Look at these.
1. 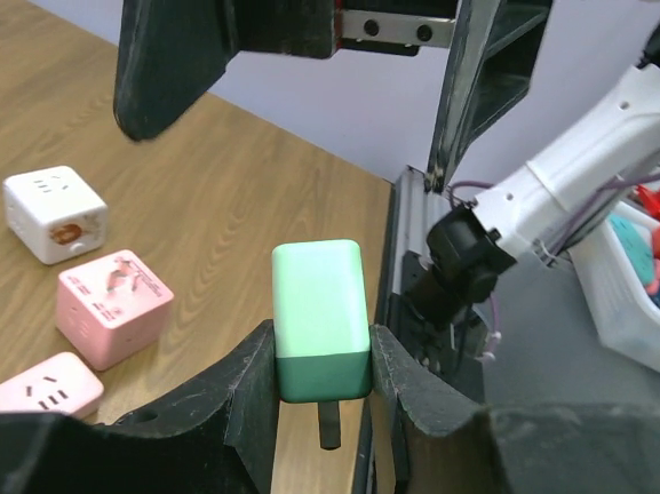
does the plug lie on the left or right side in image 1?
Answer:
left
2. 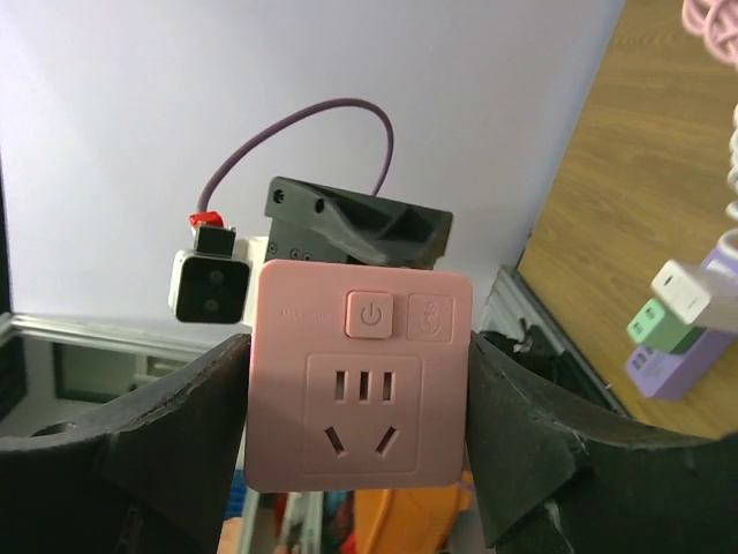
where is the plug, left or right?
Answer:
right
